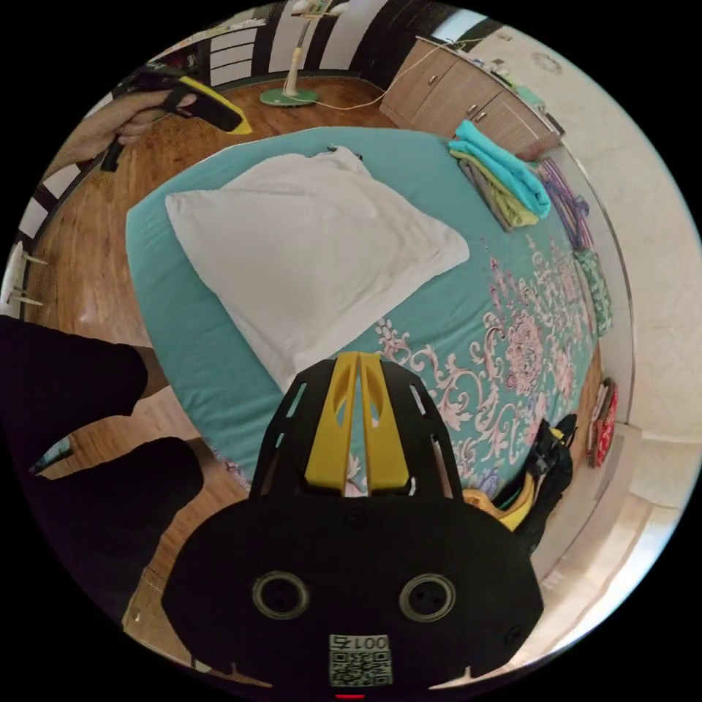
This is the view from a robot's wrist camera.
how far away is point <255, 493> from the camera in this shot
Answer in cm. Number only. 5
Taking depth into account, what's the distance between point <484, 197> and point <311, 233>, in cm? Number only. 48
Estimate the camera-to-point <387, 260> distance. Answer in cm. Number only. 26
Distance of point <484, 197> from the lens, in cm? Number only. 36
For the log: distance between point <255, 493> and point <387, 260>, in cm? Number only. 29
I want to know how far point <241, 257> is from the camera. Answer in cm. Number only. 20
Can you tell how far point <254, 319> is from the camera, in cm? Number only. 21
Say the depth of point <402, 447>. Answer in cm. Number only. 7
